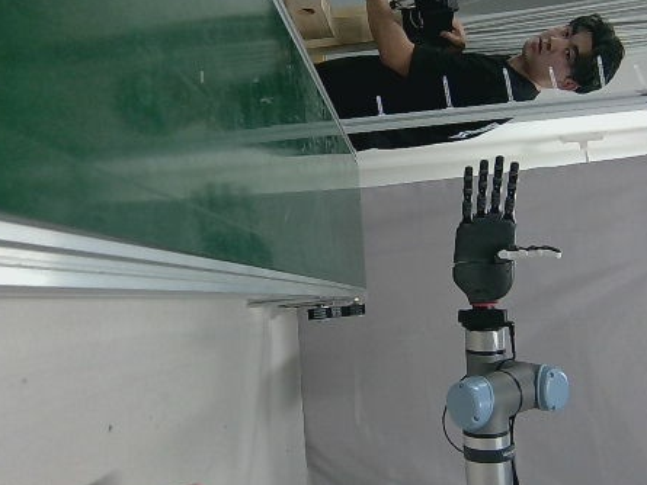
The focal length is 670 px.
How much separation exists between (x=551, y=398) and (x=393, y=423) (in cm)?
55.5

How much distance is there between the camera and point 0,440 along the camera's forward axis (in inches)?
20.37

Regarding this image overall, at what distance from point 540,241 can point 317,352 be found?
0.601 metres

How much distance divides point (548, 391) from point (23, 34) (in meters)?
1.080

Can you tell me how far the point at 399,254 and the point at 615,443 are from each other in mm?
650

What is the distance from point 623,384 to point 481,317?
545 mm

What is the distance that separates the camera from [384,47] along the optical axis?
6.255 feet

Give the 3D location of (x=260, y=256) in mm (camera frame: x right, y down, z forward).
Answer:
(-45, 10, 491)

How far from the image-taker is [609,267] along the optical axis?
1.548m

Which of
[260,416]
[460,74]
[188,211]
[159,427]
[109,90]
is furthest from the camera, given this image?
[460,74]

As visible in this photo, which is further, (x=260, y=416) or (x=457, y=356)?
(x=457, y=356)

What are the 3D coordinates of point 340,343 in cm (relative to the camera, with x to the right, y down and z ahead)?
(4.3, 24.5, 165.1)

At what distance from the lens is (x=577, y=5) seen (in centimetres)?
253.6

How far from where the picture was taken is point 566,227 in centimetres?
157.9

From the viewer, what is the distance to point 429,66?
1.875 meters

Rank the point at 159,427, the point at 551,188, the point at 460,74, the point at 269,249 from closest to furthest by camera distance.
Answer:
the point at 269,249, the point at 159,427, the point at 551,188, the point at 460,74

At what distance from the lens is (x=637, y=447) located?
150.4cm

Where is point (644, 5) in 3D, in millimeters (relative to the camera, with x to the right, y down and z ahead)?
(1256, -928, 2510)

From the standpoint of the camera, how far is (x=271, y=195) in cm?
53.8

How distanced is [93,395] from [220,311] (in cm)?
40.7

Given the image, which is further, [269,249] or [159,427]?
[159,427]

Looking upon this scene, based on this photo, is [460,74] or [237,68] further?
[460,74]

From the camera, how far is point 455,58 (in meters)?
1.871
